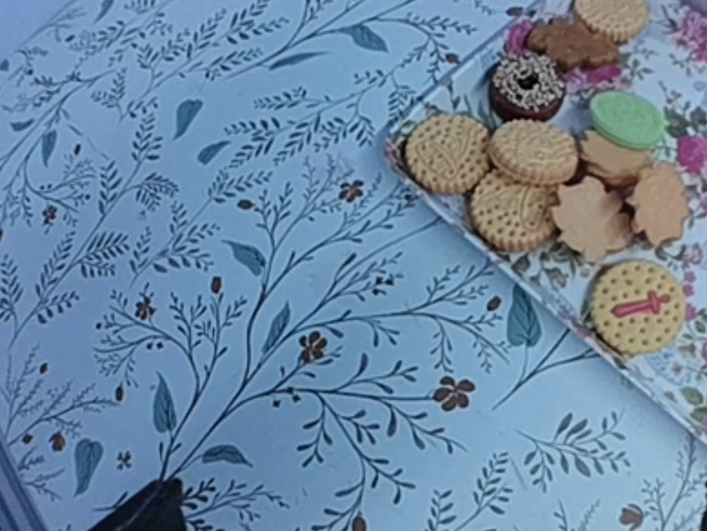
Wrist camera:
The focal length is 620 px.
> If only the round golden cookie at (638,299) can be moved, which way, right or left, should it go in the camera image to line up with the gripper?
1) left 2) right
1) left
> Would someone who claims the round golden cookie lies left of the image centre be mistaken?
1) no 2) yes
2) yes
